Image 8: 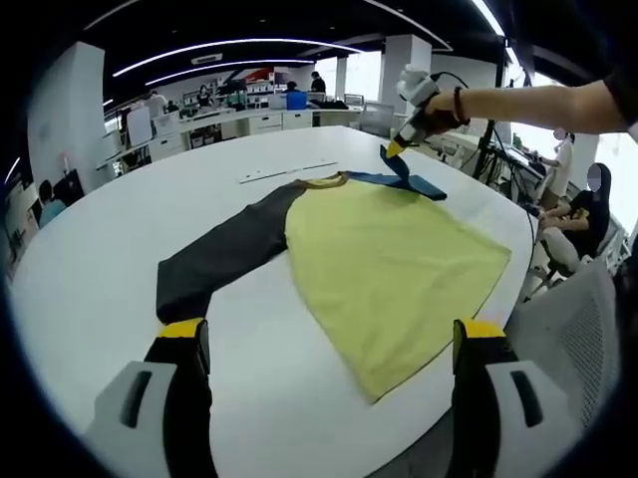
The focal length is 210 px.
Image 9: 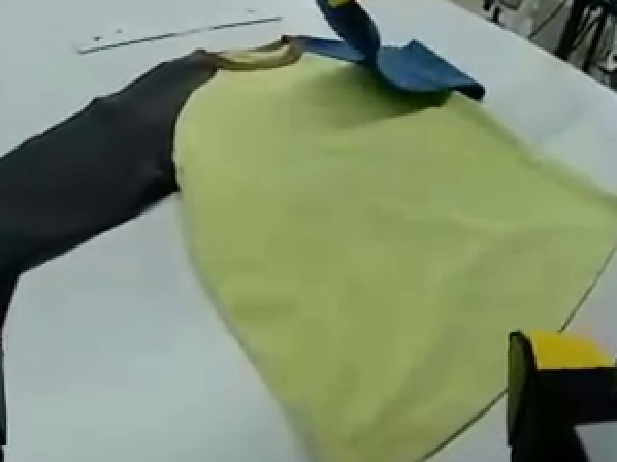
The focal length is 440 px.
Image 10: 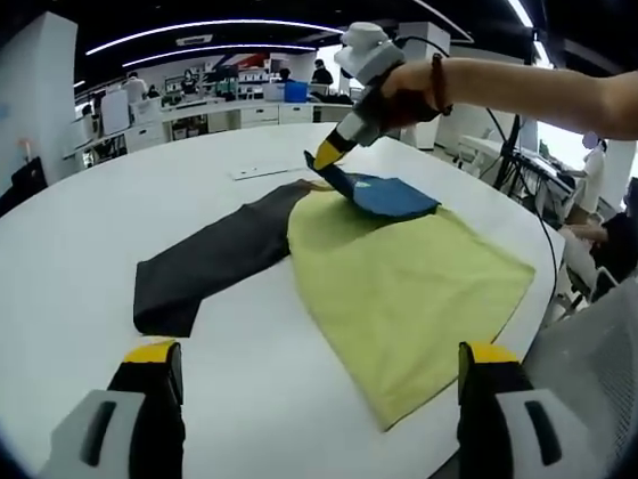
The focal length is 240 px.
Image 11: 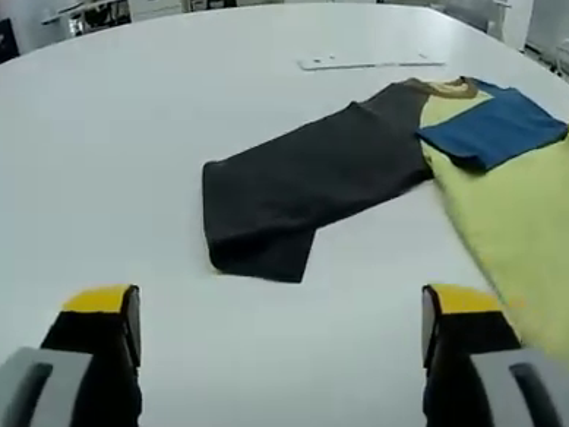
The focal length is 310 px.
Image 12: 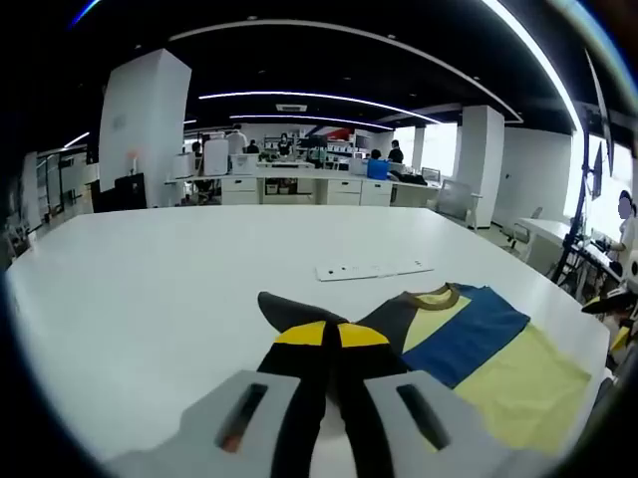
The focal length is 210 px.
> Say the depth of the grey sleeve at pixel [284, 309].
14.6 cm.
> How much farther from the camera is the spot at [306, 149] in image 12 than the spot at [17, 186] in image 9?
537.0 cm.
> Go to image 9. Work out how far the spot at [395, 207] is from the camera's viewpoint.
30.8 cm.
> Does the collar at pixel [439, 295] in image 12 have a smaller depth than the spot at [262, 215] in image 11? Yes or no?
No.
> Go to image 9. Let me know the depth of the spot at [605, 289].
27.8 cm.
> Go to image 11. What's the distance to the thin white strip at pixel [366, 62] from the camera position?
46.7 cm.
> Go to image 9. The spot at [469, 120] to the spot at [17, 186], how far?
41.8 cm.
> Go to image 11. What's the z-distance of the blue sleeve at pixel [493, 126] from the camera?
32.1 cm.
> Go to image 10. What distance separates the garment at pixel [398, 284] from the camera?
26.8 cm.
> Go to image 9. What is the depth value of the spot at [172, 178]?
29.3 cm.
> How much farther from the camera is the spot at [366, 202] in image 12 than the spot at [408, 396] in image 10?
227.4 cm.
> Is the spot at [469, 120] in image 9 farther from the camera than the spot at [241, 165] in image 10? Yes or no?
No.
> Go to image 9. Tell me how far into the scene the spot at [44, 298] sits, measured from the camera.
21.0 cm.
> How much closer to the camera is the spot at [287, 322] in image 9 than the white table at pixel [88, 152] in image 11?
6.8 cm.
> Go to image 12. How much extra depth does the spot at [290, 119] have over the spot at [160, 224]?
498.1 cm.
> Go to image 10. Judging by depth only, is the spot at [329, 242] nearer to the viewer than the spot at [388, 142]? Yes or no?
Yes.
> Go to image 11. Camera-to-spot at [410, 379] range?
15.3 cm.
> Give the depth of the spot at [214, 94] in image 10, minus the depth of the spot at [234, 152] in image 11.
421.6 cm.
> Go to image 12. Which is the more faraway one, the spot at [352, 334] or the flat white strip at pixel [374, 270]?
The flat white strip at pixel [374, 270].
